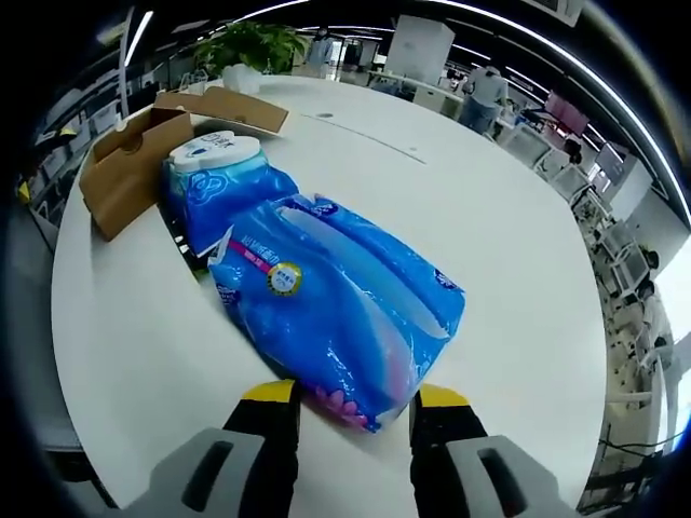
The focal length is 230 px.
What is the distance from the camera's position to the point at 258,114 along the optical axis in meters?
0.231

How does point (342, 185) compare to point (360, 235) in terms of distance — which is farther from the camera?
point (342, 185)

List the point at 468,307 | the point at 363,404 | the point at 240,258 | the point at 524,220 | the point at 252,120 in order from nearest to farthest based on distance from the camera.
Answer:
the point at 363,404
the point at 240,258
the point at 468,307
the point at 252,120
the point at 524,220

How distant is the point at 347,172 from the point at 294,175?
0.216ft

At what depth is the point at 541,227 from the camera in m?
0.315

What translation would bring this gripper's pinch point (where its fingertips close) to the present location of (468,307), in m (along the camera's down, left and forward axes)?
(-0.030, -0.084, 0.051)

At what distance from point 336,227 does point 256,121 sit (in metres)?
0.258

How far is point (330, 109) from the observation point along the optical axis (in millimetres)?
442

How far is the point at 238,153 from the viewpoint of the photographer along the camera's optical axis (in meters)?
0.135

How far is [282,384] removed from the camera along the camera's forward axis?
0.313 ft

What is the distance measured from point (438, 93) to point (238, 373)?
3.272 metres

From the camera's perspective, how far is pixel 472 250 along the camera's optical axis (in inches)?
8.74

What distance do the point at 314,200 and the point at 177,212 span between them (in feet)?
0.458

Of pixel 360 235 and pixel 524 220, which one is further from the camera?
pixel 524 220

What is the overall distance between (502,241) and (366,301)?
245 mm

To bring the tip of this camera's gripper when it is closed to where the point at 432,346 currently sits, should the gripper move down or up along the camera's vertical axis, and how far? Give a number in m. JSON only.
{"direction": "up", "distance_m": 0.026}

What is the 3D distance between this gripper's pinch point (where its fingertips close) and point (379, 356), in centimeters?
4.7

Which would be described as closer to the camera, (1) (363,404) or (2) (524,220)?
(1) (363,404)

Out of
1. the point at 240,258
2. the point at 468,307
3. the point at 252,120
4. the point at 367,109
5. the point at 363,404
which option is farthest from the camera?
the point at 367,109

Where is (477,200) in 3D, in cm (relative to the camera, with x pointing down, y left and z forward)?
(-11.6, -18.2, 29.4)

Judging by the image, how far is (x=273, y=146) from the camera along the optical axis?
28.2cm

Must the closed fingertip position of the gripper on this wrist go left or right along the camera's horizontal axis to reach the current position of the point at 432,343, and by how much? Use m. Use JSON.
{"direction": "right", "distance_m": 0.021}

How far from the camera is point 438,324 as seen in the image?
95 millimetres

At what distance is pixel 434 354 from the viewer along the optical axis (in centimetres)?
8.9

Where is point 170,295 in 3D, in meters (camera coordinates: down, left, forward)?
(0.014, 0.145, 0.134)

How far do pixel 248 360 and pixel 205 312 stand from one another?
49 millimetres

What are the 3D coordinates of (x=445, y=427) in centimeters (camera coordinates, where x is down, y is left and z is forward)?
(5.5, -3.2, 6.5)
